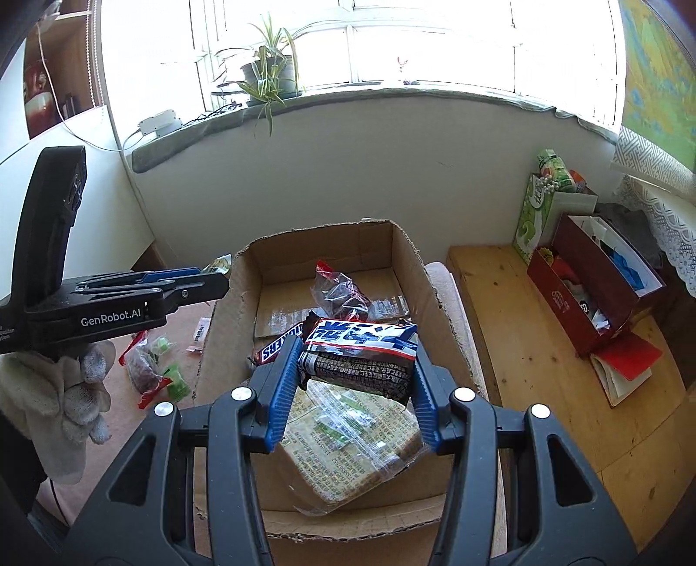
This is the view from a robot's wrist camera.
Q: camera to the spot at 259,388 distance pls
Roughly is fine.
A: 3 inches
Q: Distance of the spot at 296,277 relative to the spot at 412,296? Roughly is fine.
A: 5 inches
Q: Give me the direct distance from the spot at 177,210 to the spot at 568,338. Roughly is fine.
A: 43 inches
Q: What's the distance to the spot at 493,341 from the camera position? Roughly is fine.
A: 20 inches
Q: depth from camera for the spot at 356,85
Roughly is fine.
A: 40 inches
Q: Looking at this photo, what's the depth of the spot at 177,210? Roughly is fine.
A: 27 inches
